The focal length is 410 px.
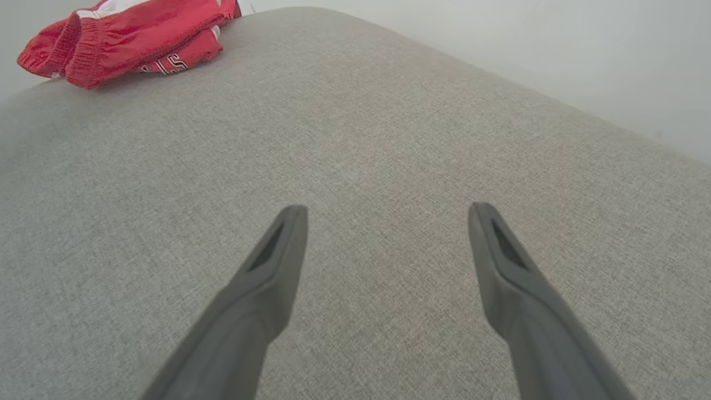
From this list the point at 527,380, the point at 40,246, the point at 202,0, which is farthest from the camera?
the point at 202,0

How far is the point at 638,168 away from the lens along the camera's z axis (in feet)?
0.819

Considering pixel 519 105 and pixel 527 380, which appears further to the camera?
pixel 519 105

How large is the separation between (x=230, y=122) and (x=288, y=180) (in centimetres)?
8.9

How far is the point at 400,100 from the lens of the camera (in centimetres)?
32.1

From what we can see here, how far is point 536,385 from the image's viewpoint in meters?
0.065

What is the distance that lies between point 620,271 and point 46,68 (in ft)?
1.708

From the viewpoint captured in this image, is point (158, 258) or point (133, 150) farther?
point (133, 150)

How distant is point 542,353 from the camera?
66 mm

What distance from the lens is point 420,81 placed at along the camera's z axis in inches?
13.59

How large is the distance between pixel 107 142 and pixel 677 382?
37.5 cm

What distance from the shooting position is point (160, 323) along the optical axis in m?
0.199

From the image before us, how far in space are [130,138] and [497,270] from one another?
30.7 cm

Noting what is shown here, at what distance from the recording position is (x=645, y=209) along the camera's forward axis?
0.218 metres

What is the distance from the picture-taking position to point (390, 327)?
179mm

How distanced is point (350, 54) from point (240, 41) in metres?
0.123

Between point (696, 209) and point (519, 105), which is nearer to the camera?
point (696, 209)

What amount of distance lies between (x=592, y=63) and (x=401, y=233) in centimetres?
37.0

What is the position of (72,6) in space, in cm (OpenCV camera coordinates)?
(-57.9, -39.9, 87.6)

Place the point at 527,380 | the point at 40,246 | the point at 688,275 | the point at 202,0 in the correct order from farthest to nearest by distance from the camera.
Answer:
the point at 202,0, the point at 40,246, the point at 688,275, the point at 527,380

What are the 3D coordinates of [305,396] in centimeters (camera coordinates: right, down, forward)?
(-2.0, 8.0, 16.4)

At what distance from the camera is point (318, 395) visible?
0.537ft

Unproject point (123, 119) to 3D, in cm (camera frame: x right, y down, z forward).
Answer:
(-18.2, -6.4, 33.8)
